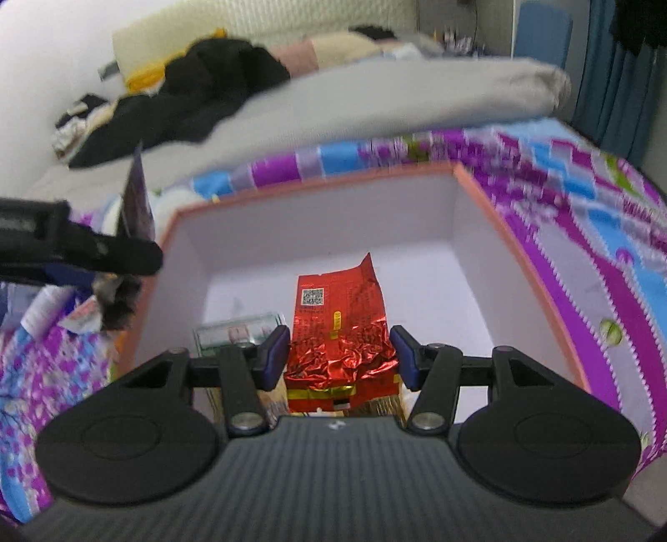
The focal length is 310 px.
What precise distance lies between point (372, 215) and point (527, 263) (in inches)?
7.55

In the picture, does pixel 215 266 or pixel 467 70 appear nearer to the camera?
pixel 215 266

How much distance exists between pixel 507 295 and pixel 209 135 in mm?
666

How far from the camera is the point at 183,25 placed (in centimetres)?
120.5

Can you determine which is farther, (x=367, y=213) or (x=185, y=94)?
(x=185, y=94)

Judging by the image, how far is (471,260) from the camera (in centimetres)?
33.0

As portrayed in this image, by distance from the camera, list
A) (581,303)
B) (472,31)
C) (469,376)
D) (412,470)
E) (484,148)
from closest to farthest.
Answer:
(412,470)
(469,376)
(581,303)
(484,148)
(472,31)

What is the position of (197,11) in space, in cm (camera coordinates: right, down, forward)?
(-78.2, -137.7, 117.1)

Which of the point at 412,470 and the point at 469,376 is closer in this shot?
the point at 412,470

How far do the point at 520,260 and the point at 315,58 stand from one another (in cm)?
100.9

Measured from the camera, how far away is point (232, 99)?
71.1cm

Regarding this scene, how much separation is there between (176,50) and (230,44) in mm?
1039

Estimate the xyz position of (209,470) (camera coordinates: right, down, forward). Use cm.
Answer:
(-2.2, 3.7, 4.1)

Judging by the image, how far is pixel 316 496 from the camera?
0.122 ft

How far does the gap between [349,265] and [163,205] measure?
0.262 metres

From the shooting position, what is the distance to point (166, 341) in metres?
0.270

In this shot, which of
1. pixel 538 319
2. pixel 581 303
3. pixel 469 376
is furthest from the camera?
pixel 581 303

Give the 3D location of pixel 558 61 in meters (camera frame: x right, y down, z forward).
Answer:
(1.064, -0.953, 0.976)

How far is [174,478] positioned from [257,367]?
5.6 centimetres

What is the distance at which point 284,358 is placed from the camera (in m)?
0.118

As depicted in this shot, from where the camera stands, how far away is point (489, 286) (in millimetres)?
289

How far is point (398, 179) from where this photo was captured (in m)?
0.329

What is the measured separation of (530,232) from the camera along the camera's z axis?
380 mm
